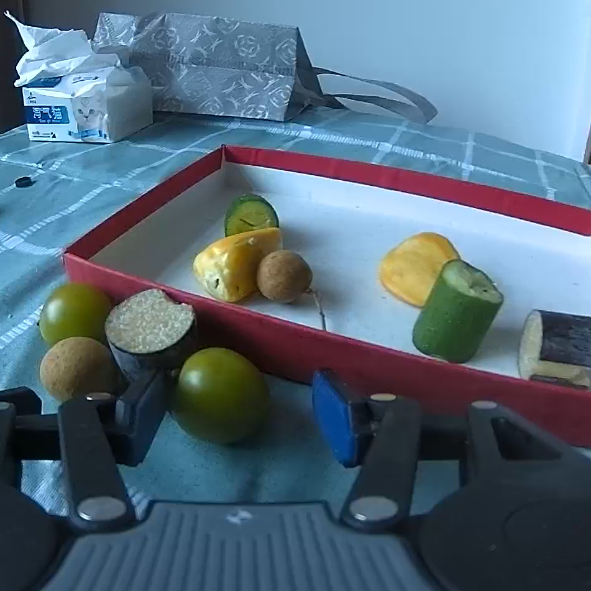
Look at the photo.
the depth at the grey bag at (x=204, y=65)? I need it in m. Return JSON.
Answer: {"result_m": 0.538}
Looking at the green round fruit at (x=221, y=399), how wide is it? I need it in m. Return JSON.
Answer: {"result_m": 0.032}
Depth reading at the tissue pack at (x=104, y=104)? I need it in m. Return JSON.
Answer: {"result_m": 0.460}
